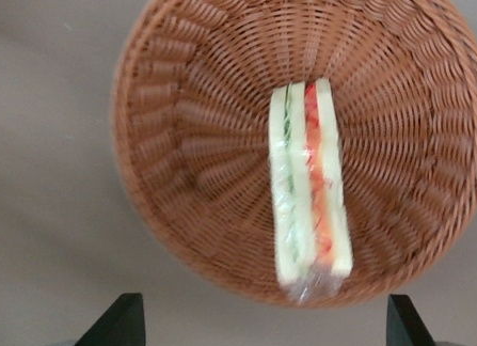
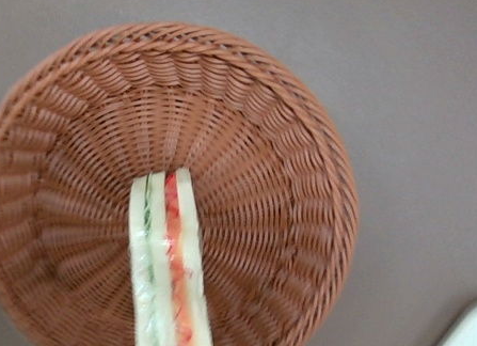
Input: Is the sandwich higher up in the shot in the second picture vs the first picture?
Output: No.
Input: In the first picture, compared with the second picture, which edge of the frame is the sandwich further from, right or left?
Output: Left.
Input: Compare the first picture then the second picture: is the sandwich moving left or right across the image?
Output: Left.
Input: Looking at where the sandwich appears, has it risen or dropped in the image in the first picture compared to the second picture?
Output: Risen.
